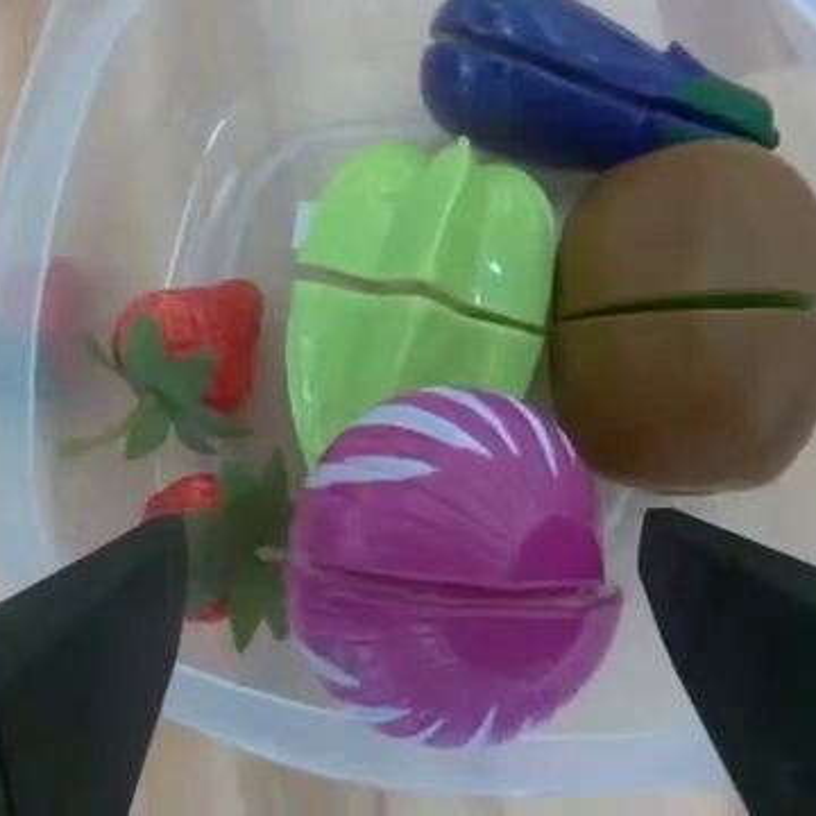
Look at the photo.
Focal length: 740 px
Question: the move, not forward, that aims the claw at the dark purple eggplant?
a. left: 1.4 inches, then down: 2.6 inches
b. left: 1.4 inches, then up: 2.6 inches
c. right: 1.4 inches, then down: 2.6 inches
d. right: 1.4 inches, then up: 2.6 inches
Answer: d. right: 1.4 inches, then up: 2.6 inches

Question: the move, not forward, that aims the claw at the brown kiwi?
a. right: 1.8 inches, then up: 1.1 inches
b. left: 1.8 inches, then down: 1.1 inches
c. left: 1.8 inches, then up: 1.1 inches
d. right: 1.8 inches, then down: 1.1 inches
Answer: a. right: 1.8 inches, then up: 1.1 inches

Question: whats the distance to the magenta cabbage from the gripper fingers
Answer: 0.4 inches.

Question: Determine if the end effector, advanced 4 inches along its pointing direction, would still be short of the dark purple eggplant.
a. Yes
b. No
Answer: b. No

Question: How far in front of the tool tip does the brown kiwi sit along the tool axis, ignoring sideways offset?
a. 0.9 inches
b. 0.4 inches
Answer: a. 0.9 inches

